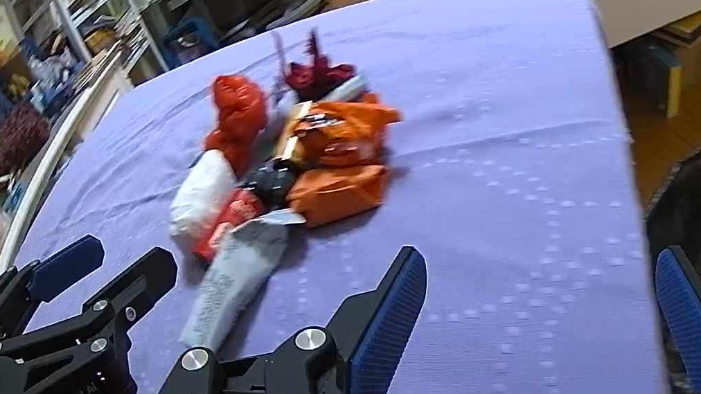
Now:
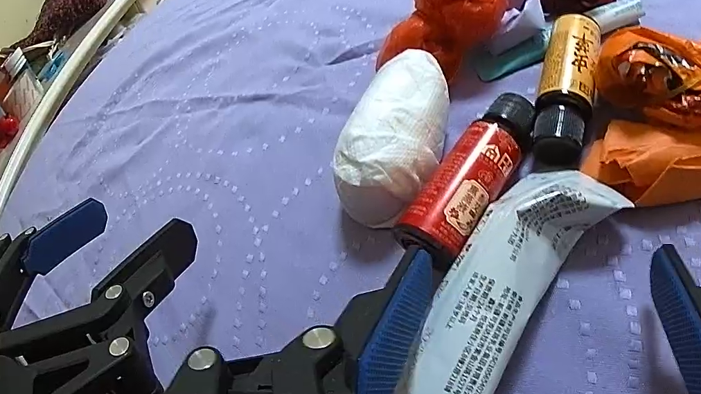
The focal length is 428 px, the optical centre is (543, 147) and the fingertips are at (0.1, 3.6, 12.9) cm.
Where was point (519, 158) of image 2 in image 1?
[261, 205]
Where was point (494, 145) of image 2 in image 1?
[241, 200]
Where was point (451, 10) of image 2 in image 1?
[232, 118]
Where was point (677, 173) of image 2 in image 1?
[323, 197]
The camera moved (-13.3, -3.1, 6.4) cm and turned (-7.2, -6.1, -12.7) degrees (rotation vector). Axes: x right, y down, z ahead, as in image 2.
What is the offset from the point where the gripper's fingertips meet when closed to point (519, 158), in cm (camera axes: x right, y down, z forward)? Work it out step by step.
In image 1: (261, 205)
Lens distortion: too large to triangulate
Estimated depth ≈ 16.1 cm
Right of the camera = (x − centre x) × depth ÷ focal length = (519 − 543) × 16.1 ÷ 428 = -0.9 cm
Down from the camera = (y − centre y) × depth ÷ focal length = (158 − 147) × 16.1 ÷ 428 = 0.4 cm
From the fingertips = (right, down, depth) − fingertips = (-0.9, 0.4, 16.1) − (0.1, 3.6, 12.9) = (-1.0, -3.2, 3.2) cm
Between the fingers? no
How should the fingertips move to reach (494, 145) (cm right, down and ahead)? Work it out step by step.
In image 1: (241, 200)
Lens distortion: too large to triangulate
Estimated depth ≈ 15.0 cm
Right of the camera = (x − centre x) × depth ÷ focal length = (494 − 543) × 15.0 ÷ 428 = -1.7 cm
Down from the camera = (y − centre y) × depth ÷ focal length = (145 − 147) × 15.0 ÷ 428 = -0.1 cm
From the fingertips = (right, down, depth) − fingertips = (-1.7, -0.1, 15.0) − (0.1, 3.6, 12.9) = (-1.8, -3.7, 2.1) cm
Between the fingers? no
